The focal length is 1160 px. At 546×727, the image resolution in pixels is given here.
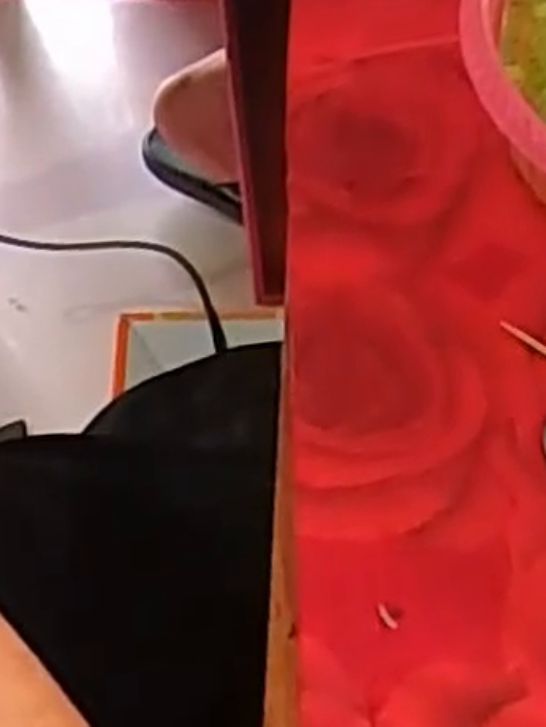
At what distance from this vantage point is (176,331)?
766mm

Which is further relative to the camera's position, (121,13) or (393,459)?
(121,13)

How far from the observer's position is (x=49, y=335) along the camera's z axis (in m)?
0.96

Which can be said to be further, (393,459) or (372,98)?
(372,98)

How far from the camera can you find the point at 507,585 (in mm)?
305

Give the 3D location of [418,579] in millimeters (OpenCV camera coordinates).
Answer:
(37, 55, 307)

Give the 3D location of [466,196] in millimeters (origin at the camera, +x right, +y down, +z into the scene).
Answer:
(61, -53, 368)

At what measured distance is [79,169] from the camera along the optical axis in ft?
3.37

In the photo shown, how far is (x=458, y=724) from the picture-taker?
0.949ft

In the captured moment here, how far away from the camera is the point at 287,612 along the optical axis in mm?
306

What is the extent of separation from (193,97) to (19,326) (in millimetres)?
241

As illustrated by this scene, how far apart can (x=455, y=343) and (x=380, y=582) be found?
0.250 ft

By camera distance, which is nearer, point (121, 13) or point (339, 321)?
point (339, 321)

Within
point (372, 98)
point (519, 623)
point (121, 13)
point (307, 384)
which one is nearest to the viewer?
point (519, 623)

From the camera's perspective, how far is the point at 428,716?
29.0cm

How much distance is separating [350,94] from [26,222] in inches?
26.22

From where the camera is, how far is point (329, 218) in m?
0.36

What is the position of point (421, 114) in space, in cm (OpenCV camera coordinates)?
(5.0, -8.4, 38.7)

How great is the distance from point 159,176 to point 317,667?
733 mm

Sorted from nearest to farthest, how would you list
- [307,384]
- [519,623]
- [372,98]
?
[519,623]
[307,384]
[372,98]

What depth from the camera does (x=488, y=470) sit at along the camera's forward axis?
1.059ft

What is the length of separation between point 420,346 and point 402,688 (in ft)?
0.32

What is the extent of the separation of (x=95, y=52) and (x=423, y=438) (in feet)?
3.04
